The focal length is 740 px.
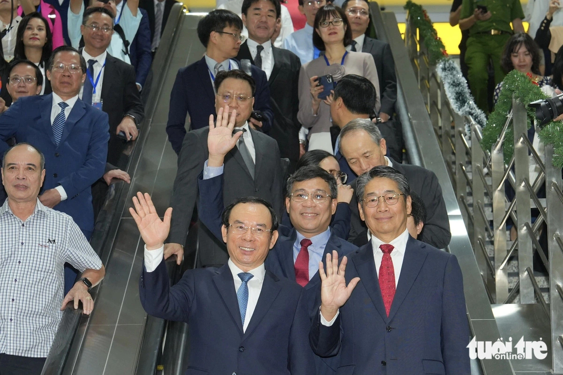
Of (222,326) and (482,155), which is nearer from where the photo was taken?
(222,326)

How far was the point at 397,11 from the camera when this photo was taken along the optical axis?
13164 mm

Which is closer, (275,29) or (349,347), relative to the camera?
(349,347)

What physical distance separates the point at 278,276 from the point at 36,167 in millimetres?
1703

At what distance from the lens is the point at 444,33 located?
1323 cm

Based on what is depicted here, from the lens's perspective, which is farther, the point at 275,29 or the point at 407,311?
the point at 275,29

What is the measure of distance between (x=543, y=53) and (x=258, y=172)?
500 cm

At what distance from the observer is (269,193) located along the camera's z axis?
4.73 meters

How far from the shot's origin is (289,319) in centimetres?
353

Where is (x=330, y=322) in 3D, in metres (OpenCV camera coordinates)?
(0.22, 0.61, 3.35)

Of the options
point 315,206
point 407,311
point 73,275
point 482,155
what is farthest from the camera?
point 482,155

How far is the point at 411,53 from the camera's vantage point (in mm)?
8891

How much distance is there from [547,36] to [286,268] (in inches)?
232

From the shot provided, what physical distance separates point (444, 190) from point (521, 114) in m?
0.92

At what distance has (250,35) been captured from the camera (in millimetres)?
6676

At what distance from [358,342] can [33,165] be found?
2.22 metres

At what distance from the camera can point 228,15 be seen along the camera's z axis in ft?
19.8

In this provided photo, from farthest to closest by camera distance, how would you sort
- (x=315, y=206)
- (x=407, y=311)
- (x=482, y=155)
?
(x=482, y=155) > (x=315, y=206) > (x=407, y=311)

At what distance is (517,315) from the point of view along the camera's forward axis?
16.0 ft

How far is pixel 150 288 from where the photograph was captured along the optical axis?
3.35 meters

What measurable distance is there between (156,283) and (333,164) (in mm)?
1815

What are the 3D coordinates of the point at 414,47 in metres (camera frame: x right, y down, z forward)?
(1.59, -1.68, 8.84)

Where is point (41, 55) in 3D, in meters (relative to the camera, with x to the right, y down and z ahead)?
(-2.14, -1.18, 6.61)
